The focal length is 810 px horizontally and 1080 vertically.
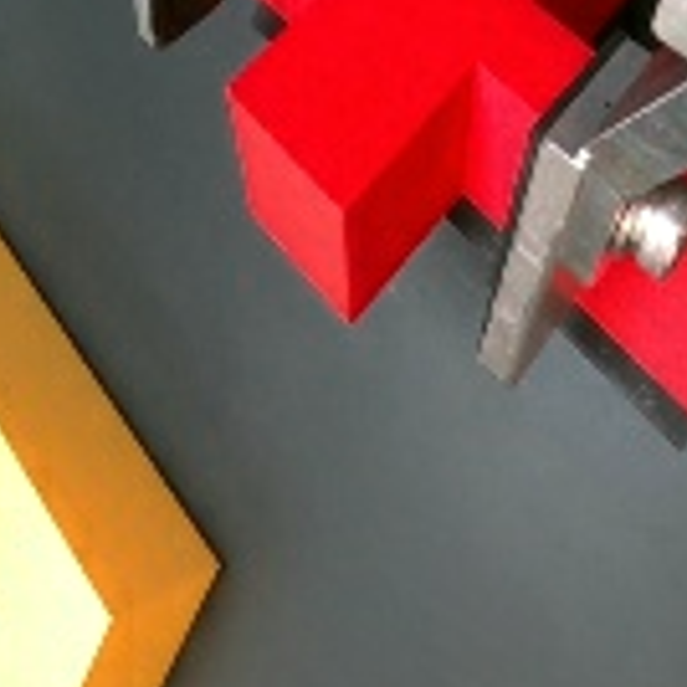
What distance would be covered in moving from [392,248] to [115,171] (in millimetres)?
162

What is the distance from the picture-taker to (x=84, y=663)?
8.92 inches

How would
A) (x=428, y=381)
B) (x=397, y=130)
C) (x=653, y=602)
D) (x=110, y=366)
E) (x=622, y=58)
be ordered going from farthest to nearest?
(x=110, y=366) → (x=428, y=381) → (x=653, y=602) → (x=397, y=130) → (x=622, y=58)

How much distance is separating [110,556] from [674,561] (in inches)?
6.02

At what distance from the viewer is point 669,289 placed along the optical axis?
13.7 centimetres

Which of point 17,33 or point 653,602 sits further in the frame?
point 17,33

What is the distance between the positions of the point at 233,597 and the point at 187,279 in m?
0.081

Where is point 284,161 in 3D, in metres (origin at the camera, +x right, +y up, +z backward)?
(-0.010, 0.024, -0.140)

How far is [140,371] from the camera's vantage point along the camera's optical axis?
28.3cm

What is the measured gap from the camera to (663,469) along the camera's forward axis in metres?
0.201

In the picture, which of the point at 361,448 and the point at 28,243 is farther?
the point at 28,243

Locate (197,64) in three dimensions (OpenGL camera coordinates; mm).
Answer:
(-49, 71, -265)

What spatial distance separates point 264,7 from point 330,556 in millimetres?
123

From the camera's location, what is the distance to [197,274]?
26.8 centimetres

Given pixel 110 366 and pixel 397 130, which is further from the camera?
pixel 110 366

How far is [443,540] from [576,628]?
0.126ft

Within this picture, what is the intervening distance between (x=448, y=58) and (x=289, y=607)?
15.5 cm

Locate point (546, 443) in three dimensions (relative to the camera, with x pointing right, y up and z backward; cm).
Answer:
(5.2, -1.9, -21.4)

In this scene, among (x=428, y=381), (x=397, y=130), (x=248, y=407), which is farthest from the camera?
(x=248, y=407)

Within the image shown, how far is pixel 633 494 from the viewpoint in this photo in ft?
0.671

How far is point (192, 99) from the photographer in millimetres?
267

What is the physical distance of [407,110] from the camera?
0.460 ft

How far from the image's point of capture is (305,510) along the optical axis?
252 mm
